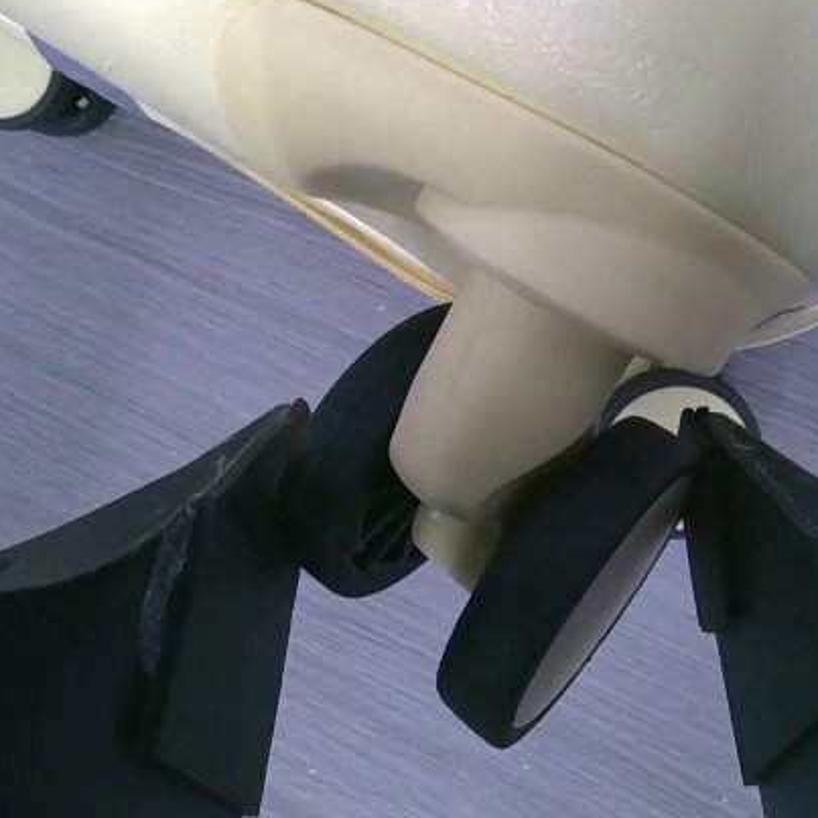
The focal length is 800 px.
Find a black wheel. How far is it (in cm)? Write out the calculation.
Pixel: (565, 575)
Edges: (466, 723), (662, 429)
Apparent span = √((662 - 466)² + (723 - 429)²) = 353 px
Real span ≈ 5.0 cm
Distance = focal length · real span / apparent span = 800 · 5.0 / 353 = 11.3 cm
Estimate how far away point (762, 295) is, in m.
0.10
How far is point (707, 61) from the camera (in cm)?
8.2
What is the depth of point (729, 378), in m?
0.29
